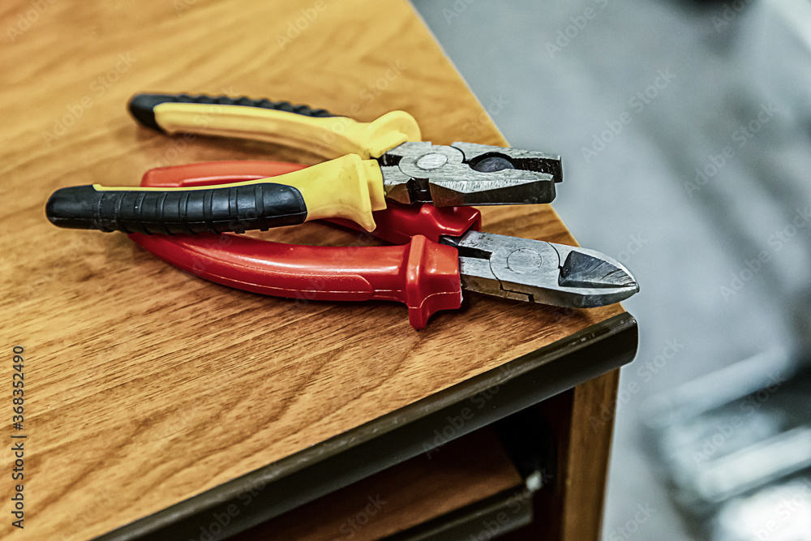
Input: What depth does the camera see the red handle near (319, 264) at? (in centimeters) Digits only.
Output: 38.5
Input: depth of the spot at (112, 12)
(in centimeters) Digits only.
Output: 52.3
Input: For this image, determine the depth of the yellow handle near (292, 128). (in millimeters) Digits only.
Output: 431
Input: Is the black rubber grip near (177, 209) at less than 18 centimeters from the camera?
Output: nope
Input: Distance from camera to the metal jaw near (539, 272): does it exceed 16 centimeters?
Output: yep
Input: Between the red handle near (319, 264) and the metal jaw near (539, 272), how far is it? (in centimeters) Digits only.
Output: 7.3
